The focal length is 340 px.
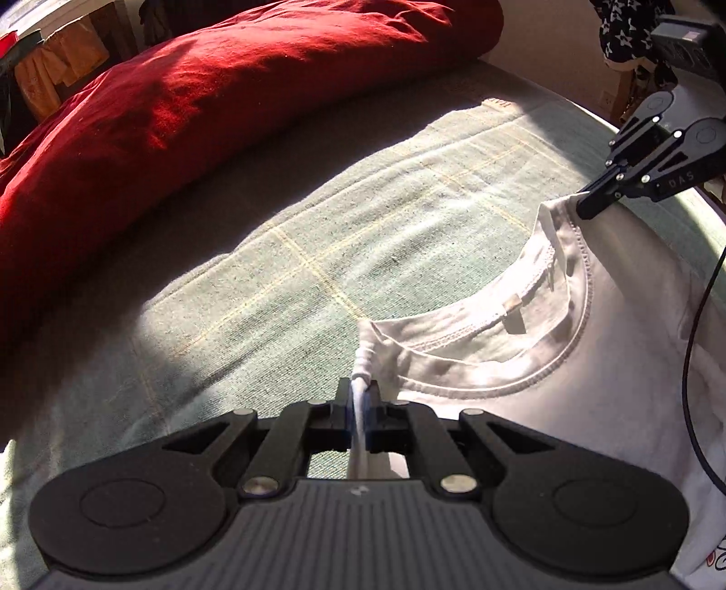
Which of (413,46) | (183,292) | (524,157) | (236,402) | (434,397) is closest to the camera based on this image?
(434,397)

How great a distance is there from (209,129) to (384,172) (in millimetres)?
183

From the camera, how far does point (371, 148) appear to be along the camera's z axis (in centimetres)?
33.6

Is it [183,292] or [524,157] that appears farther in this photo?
[524,157]

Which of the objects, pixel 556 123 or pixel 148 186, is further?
pixel 556 123

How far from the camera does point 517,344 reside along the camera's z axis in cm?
19.2

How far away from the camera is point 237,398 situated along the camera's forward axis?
8.04 inches

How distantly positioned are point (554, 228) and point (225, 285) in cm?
25.3

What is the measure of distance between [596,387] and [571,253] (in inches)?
3.75

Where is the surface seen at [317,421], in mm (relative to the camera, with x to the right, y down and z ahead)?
(-13, 35, 99)

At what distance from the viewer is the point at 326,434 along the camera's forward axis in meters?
0.097

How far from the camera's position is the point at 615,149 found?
0.197 meters

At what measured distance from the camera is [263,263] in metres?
0.261

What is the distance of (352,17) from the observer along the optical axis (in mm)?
365

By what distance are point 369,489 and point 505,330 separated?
0.546ft

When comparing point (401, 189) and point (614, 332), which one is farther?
point (401, 189)

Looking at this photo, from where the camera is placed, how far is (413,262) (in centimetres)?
25.0

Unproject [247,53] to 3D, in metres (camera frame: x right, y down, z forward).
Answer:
(-0.127, -0.288, 0.291)

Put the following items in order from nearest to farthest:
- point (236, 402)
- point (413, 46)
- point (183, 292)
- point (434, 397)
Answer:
1. point (434, 397)
2. point (236, 402)
3. point (183, 292)
4. point (413, 46)

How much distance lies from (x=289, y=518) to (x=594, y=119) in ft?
2.123

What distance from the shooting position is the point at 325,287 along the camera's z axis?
0.245 m

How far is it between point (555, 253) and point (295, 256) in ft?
0.651

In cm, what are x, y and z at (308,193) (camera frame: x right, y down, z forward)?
(-4.7, -10.5, 30.2)
